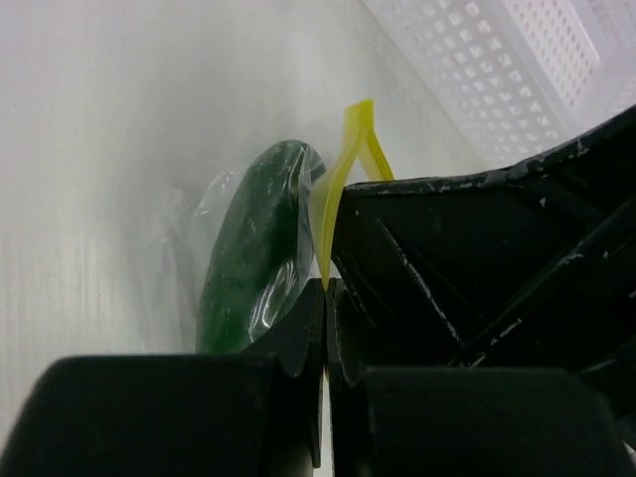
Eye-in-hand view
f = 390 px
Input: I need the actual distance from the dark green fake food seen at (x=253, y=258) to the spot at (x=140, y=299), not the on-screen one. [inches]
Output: 3.4 inches
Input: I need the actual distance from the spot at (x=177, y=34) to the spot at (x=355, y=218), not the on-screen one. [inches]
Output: 6.3 inches
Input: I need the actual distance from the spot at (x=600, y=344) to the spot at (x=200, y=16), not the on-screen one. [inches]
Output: 9.3 inches
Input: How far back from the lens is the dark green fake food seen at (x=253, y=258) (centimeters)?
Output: 15.7 centimeters
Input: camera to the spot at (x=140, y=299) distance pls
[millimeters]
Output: 203 millimeters
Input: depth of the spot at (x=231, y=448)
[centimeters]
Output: 3.0 centimeters
